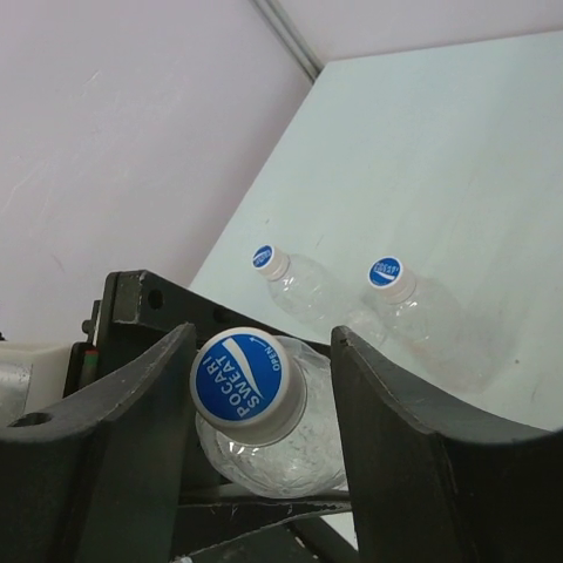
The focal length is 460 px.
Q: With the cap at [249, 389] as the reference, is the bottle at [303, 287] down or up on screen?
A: Up
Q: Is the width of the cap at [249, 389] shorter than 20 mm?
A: No
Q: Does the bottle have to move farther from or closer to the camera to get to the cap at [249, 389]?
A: Closer
